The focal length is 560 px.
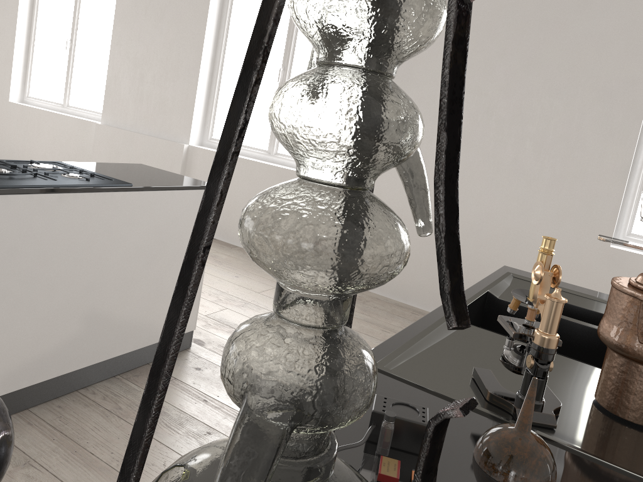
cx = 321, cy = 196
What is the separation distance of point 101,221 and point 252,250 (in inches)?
84.0

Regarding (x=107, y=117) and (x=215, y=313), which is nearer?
(x=215, y=313)

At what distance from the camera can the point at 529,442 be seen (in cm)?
74

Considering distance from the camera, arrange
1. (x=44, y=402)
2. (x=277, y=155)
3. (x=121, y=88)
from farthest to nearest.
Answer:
(x=121, y=88) > (x=277, y=155) > (x=44, y=402)

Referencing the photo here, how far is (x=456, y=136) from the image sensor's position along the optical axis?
30 cm

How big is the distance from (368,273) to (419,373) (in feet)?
2.61

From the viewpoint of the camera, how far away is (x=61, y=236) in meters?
2.12

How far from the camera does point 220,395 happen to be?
8.29 feet

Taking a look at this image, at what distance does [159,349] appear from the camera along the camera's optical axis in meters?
0.30

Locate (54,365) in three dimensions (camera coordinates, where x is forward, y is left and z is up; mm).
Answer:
(2225, 1071, -678)

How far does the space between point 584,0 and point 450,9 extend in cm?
403

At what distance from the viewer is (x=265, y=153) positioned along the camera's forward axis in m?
5.27

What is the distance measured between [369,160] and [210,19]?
5496 mm

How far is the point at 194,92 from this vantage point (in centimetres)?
549

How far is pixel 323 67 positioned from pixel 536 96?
12.9 feet

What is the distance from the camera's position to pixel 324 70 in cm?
31

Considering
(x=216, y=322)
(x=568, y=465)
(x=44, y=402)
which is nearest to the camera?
(x=568, y=465)

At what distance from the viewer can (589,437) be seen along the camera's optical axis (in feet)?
2.95

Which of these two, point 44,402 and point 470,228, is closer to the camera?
point 44,402

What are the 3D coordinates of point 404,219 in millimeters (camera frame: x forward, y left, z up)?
(4420, -662, -186)

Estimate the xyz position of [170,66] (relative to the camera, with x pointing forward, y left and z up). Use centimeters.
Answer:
(564, 154, 133)

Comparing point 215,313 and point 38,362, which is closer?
point 38,362

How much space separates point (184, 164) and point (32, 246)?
3575 millimetres
